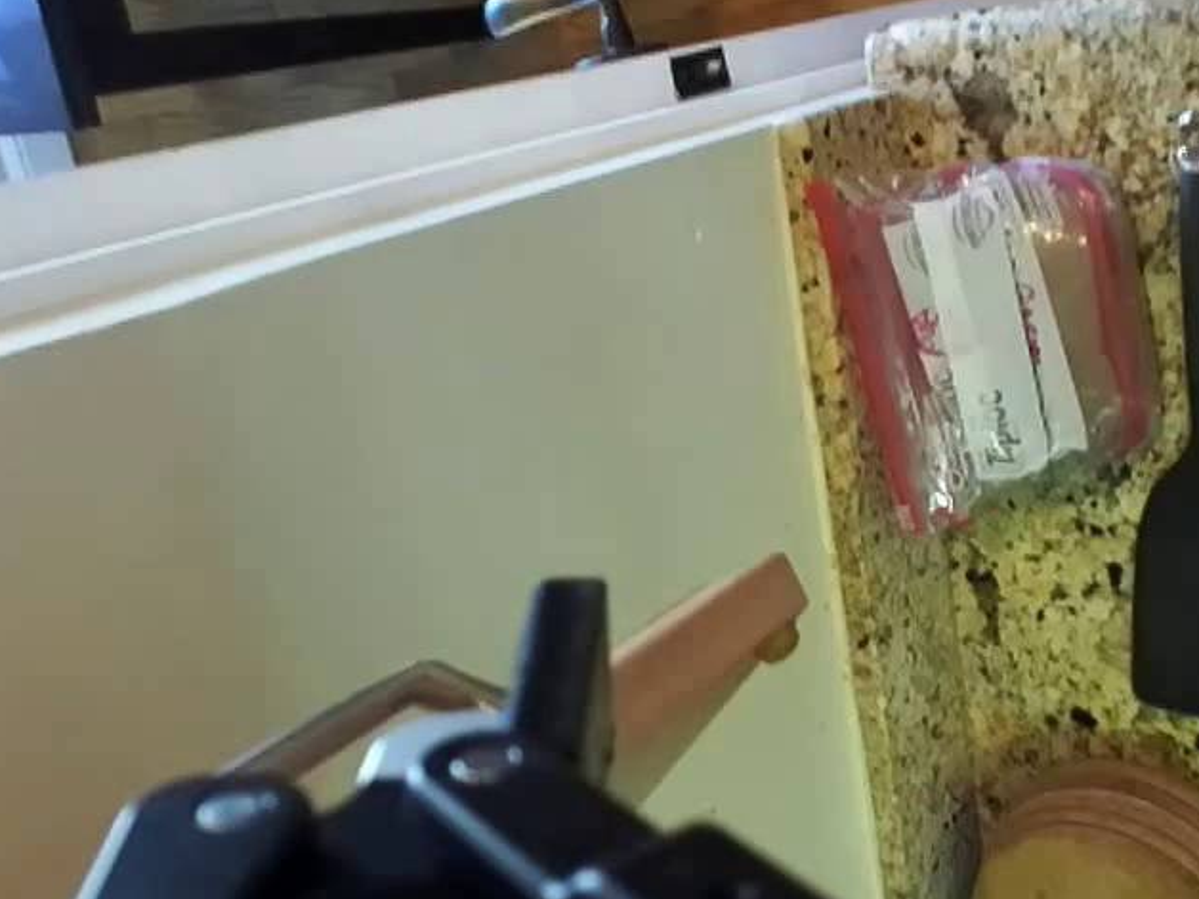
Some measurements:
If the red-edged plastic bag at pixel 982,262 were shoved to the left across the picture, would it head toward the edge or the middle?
The middle.
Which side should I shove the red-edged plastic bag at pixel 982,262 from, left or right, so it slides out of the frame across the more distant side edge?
Right.
